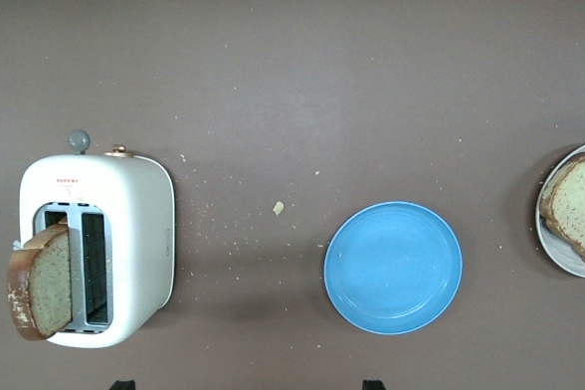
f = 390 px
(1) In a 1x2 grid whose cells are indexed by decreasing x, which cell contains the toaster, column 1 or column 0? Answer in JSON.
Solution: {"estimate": "column 1"}
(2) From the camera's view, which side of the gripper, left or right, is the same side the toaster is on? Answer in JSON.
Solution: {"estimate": "left"}
